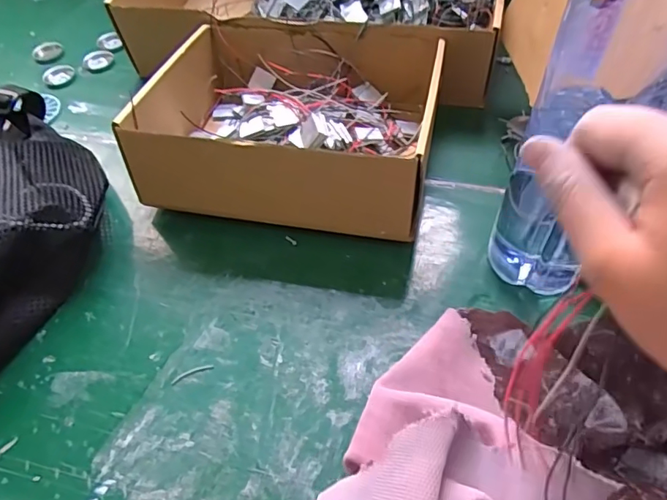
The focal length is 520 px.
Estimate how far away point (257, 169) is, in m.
0.360
